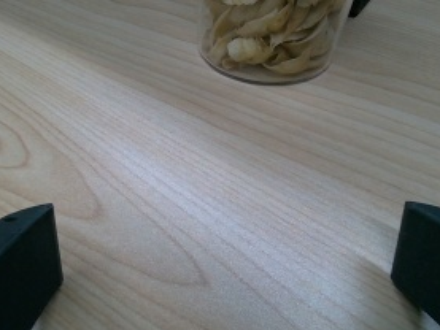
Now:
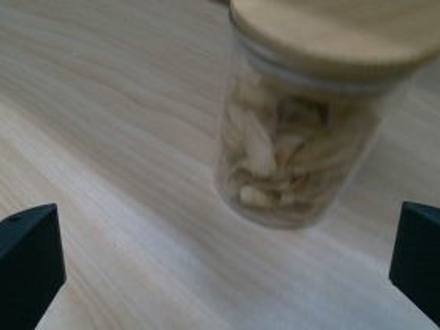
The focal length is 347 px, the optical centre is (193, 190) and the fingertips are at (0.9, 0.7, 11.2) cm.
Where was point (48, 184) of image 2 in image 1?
[25, 68]
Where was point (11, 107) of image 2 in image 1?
out of view
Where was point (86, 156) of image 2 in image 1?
[64, 44]
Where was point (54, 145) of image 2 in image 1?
[30, 37]
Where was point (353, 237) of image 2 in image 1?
[350, 87]
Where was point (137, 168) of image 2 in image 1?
[118, 50]
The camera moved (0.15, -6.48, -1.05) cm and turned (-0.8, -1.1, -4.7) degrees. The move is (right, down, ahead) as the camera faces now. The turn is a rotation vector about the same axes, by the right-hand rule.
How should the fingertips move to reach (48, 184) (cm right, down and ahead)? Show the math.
Match in image 1: (25, 68)
Lens distortion: small
Corrected for the turn = (25, 68) rotated by (0.8, 1.1, 4.7) degrees = (43, 51)
Parallax in y = 51 - 184 = -133 px
Pixels from centre = 51 - 190 = -139 px
Depth = (focal length * move down - pixels from centre * move ahead) / parallax = (347 * (-6.48) - (-139) * (-1.05)) / (-133) = (-2248.56 - 145.95) / (-133) = -2394.51 / (-133) = 18.0 cm
Right of the camera = (x - centre x) * depth / focal length = (48 - 193) * 18.0 / 347 = -7.5 cm
Down from the camera = (y - centre y) * depth / focal length = (184 - 190) * 18.0 / 347 = -0.3 cm
From the fingertips = (right, down, depth) - fingertips = (-7.5, -0.3, 18.0) - (0.9, 0.7, 11.2) = (-8.4, -1.0, 6.8) cm
Would the fingertips close on that exact spot? no
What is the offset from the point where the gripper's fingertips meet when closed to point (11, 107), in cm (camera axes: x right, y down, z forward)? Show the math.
Match in image 1: out of view, so can't triangulate
Depth by eye: about 21.0 cm
Right of the camera = (x - centre x) * depth / focal length = (11 - 193) * 21.0 / 347 = -11.0 cm
Down from the camera = (y - centre y) * depth / focal length = (107 - 190) * 21.0 / 347 = -5.0 cm
From the fingertips = (right, down, depth) - fingertips = (-11.0, -5.0, 21.0) - (0.9, 0.7, 11.2) = (-11.9, -5.7, 9.8) cm
Would the fingertips close on that exact spot? no
